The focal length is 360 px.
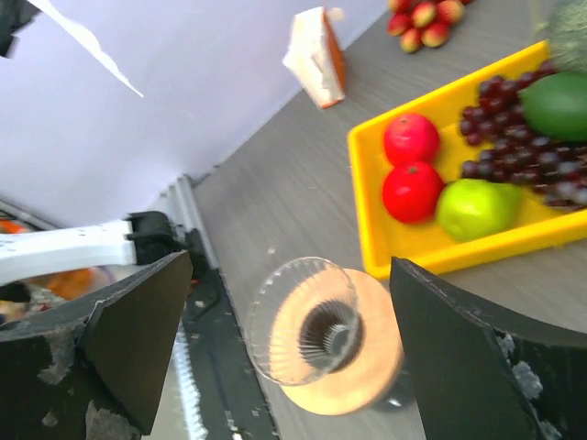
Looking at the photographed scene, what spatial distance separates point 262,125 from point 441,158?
1.425ft

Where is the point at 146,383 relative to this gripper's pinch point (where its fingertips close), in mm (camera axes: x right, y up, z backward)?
(-42, -32, 41)

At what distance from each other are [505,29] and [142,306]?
0.662 meters

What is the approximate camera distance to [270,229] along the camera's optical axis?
2.022ft

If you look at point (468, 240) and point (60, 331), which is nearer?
point (60, 331)

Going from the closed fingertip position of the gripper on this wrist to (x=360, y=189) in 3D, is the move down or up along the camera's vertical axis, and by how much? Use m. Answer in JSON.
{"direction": "up", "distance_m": 0.057}

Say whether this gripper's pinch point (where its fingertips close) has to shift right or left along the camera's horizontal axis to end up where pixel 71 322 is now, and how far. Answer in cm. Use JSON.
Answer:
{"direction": "left", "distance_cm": 4.5}

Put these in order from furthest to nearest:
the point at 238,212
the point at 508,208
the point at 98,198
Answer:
the point at 98,198 > the point at 238,212 > the point at 508,208

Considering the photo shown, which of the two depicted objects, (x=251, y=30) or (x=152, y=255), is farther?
(x=251, y=30)

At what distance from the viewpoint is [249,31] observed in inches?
29.40

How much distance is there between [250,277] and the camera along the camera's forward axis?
1.915 feet

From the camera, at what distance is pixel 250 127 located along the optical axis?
0.881 metres

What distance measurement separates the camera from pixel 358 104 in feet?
2.148

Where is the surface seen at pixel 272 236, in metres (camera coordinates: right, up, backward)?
(-0.037, -0.027, -0.604)

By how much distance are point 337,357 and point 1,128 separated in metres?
0.763

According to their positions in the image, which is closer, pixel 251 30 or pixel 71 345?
pixel 71 345

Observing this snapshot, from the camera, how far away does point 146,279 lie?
0.109 metres

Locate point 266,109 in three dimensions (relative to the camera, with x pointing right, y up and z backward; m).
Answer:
(-0.069, 0.267, -0.869)

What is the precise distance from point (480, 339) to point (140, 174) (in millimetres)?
876

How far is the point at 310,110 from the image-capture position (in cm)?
72.8

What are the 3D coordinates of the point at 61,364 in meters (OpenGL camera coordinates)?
(-0.045, -0.028, -0.068)

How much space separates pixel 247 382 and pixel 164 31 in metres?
0.646

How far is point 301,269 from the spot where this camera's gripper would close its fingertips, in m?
0.149

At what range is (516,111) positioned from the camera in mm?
408

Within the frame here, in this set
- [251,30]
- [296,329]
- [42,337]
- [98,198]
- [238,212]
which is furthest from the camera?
[98,198]

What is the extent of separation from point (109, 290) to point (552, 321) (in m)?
0.385

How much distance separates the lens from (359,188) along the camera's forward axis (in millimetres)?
467
